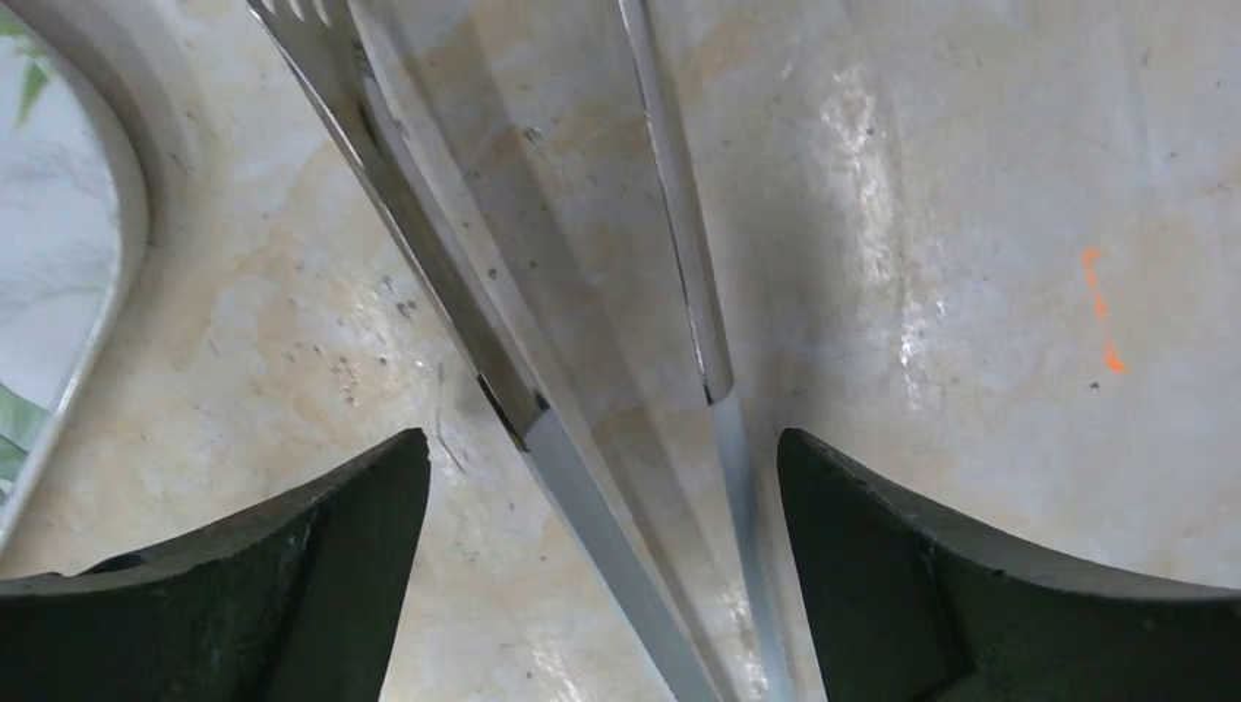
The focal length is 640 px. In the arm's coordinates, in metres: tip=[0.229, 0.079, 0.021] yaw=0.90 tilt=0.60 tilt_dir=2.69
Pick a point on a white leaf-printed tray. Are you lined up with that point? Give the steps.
White leaf-printed tray: pixel (70, 176)
Spot straight below the gripper: (609, 427)
Offset right in the image ≈ -0.127 m
Offset up in the image ≈ 0.059 m
Image right, in the arm's axes = (cos(yaw), sin(yaw)) = (cos(0.90), sin(0.90)) = (0.622, 0.783)
Image up, in the arm's axes = (-sin(yaw), cos(yaw)) = (-0.783, 0.622)
Move = offset right × image right + offset up × image up = -0.127 × (0.622, 0.783) + 0.059 × (-0.783, 0.622) = (-0.125, -0.063) m
New position = tip + move = (0.229, 0.079) + (-0.125, -0.063) = (0.104, 0.016) m
Length of the move = √((-0.125)² + (-0.063)²) = 0.140 m
Lined up (within 0.02 m)? 0.140 ≥ 0.02, so no
